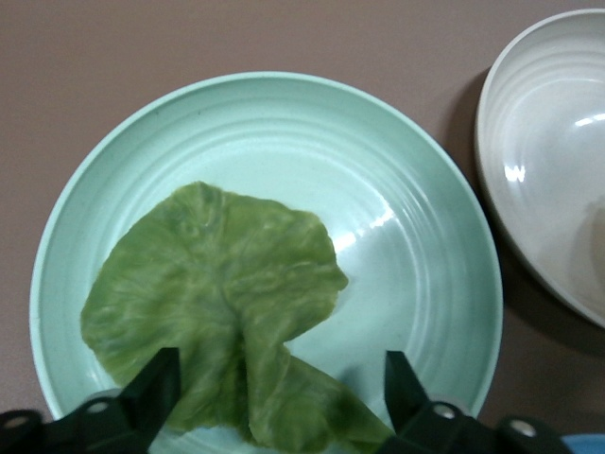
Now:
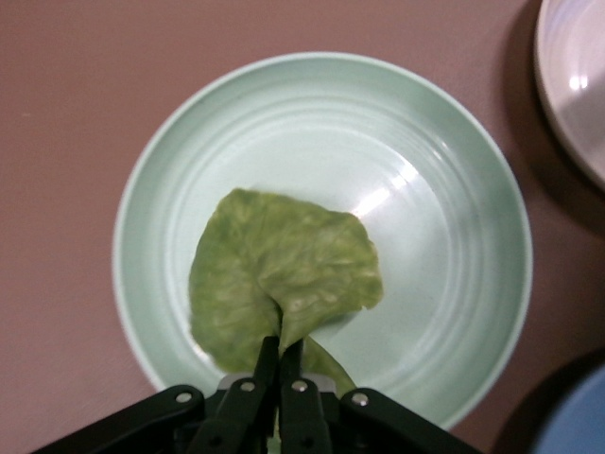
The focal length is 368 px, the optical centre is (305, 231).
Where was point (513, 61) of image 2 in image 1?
[458, 128]
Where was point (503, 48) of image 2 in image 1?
[450, 114]
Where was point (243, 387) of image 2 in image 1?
on the gripper
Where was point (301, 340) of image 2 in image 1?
on the gripper
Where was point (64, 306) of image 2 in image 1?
out of view
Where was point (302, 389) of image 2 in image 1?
on the gripper
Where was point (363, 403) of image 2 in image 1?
on the gripper
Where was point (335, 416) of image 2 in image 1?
on the gripper
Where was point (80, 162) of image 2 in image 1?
out of view
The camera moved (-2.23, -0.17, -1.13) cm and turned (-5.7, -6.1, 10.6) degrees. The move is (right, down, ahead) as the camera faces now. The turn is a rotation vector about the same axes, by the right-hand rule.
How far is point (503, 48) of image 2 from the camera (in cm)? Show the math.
In image 1: (450, 114)
Lens distortion: small
Corrected for the turn = (450, 114) rotated by (5.7, 6.1, -10.6) degrees = (474, 34)
Disparity in x = 474 - 503 = -29 px
Pixels from centre = 474 - 305 = 169 px
Depth = (focal length * move right - pixels from centre * move ahead) / disparity = (368 * (-2.23) - 169 * (-1.13)) / (-29) = (-820.64 - (-190.97)) / (-29) = -629.67 / (-29) = 21.7 cm
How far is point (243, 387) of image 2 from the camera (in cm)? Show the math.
In image 1: it moves with the camera, so can't triangulate
Depth ≈ 11.8 cm
